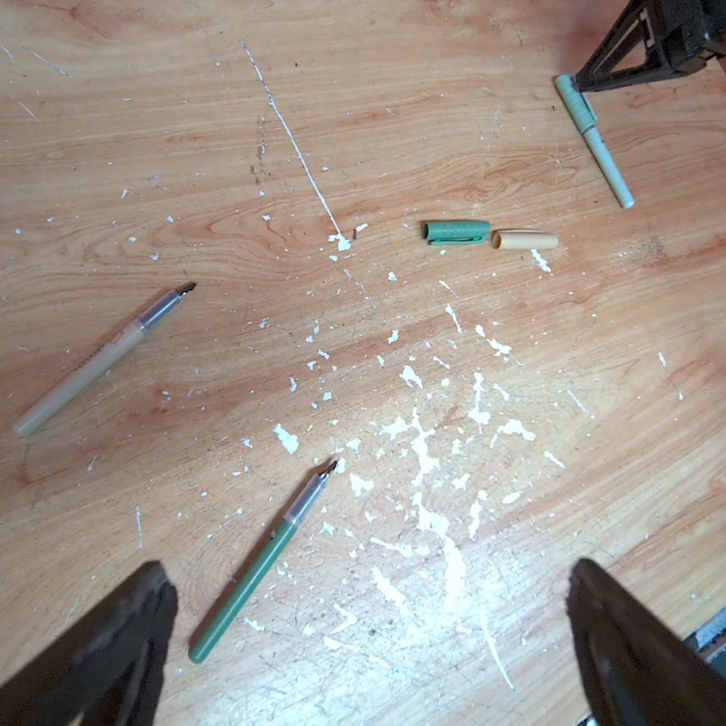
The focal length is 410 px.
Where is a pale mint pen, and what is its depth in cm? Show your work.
Location: (608, 164)
Endpoints: (562, 75), (631, 207)
Apparent span = sqrt((631 - 562)**2 + (207 - 75)**2) = 149 px
Real span ~ 14.3 cm
Distance = focal length * real span / apparent span = 410 * 14.3 / 149 = 39.3 cm
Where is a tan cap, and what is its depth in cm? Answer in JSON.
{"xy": [525, 241], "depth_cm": 34.2}
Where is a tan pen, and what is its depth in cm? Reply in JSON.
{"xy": [101, 362], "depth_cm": 23.9}
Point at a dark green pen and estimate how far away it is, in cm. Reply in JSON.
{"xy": [259, 565], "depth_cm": 23.4}
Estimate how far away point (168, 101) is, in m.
0.30
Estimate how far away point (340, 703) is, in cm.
23.6
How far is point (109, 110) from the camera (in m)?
0.28
